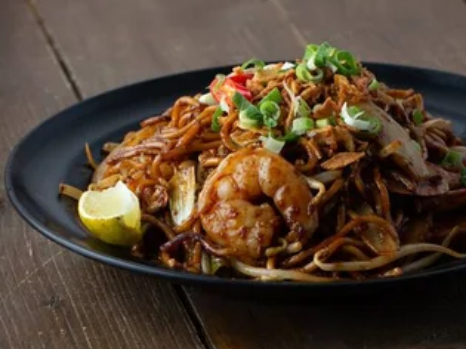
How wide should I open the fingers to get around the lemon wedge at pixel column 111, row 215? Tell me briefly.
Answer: Probably around 2.7 cm.
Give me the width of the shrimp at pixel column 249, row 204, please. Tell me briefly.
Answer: I'd put it at 5.0 cm.
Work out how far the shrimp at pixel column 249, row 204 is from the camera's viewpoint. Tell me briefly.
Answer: It's 107.7 cm away.
